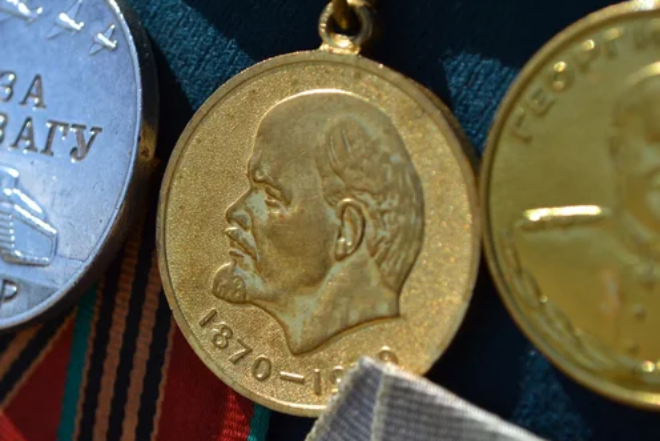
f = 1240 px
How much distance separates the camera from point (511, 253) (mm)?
~100 mm.
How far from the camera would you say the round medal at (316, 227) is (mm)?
~108 mm.
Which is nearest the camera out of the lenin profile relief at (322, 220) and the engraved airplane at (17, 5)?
The lenin profile relief.
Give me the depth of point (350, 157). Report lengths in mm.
~106 mm.
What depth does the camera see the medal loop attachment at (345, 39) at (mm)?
~109 mm.
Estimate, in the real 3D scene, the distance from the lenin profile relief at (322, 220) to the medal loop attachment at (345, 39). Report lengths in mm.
~16 mm.
